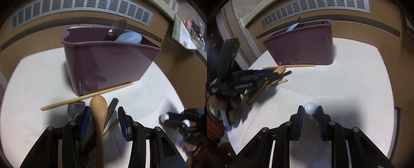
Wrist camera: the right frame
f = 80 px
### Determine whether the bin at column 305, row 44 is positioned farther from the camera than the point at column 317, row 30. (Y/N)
Y

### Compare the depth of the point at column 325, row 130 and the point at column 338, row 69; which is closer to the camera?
point at column 325, row 130

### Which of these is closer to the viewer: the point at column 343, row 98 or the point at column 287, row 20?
point at column 343, row 98

